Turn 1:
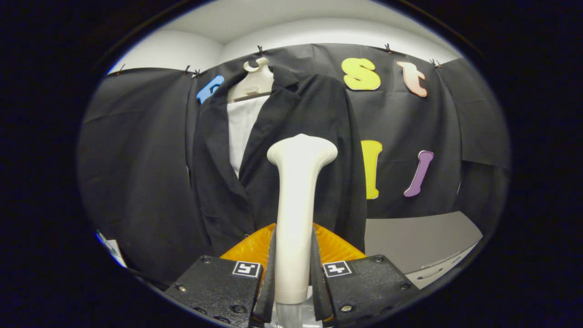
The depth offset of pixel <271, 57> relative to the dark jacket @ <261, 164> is 0.37 metres.
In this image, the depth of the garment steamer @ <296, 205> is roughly 0.12 metres.
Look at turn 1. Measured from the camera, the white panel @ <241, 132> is 0.28 metres away.
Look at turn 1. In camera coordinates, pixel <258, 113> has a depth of 0.27 metres.
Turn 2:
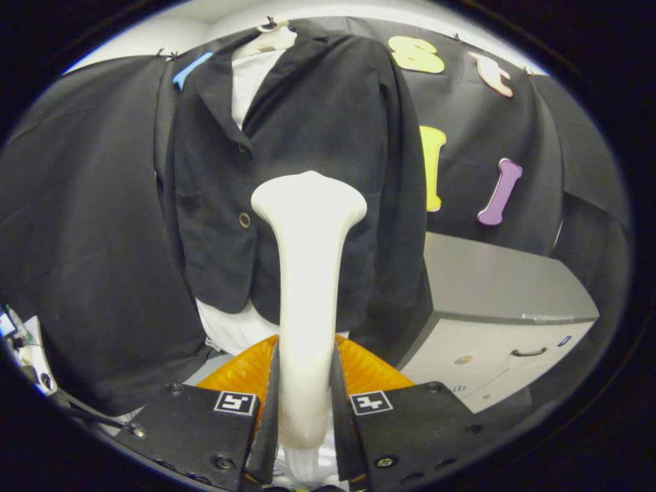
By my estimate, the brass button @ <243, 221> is 0.31 metres from the camera.
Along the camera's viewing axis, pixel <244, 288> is 0.33 metres out.
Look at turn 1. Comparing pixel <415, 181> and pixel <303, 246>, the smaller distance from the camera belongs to pixel <303, 246>.
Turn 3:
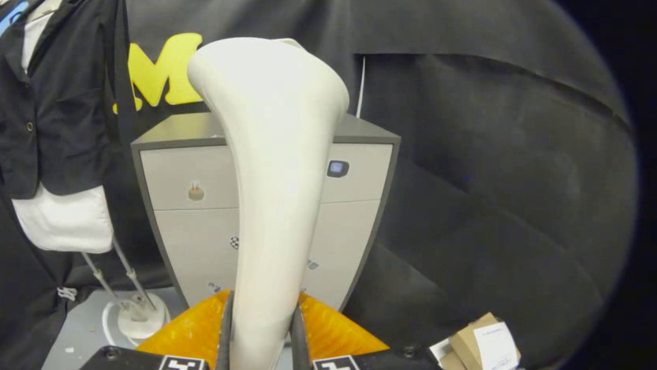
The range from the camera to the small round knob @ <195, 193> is 0.21 metres.
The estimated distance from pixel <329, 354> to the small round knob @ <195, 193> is 0.19 metres.
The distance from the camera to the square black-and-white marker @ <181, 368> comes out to 0.05 metres.
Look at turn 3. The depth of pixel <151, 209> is 0.20 metres.
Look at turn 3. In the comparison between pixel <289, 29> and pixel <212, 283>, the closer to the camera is pixel <212, 283>.
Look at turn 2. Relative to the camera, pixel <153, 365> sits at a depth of 0.76 metres.
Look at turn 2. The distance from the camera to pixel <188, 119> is 0.26 metres.
